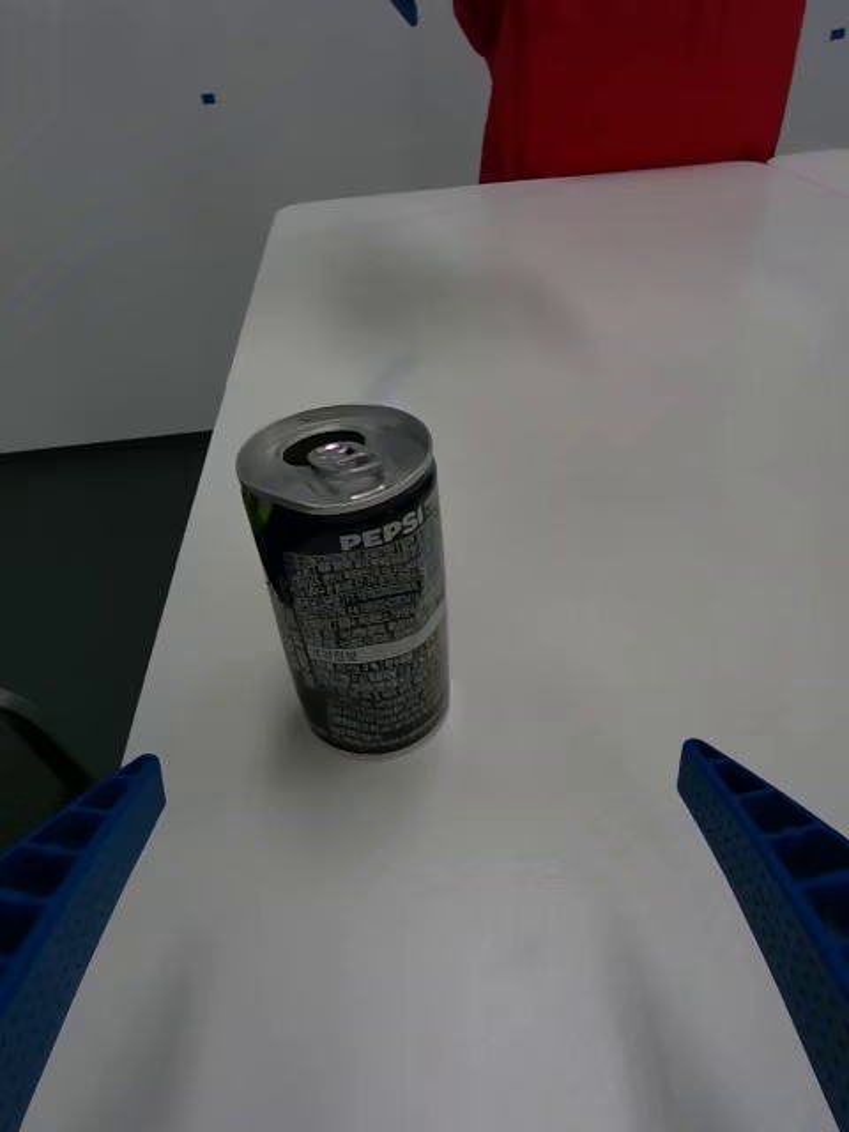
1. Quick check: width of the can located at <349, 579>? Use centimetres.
4.9 centimetres.
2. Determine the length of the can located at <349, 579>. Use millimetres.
109 millimetres.
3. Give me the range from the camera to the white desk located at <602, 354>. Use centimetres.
45.1 centimetres.
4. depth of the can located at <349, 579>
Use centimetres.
17.7 centimetres.
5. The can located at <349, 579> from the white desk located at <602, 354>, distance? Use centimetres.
33.8 centimetres.
